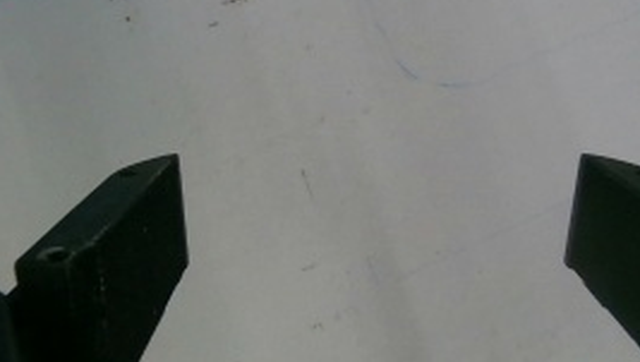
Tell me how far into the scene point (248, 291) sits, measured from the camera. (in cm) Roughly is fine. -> 25cm
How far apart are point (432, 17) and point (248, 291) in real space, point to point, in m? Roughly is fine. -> 0.16m
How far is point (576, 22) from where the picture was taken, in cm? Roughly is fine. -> 26cm
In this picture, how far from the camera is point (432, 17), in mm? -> 256mm
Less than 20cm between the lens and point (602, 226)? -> Yes
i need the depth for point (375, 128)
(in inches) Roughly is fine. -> 10in
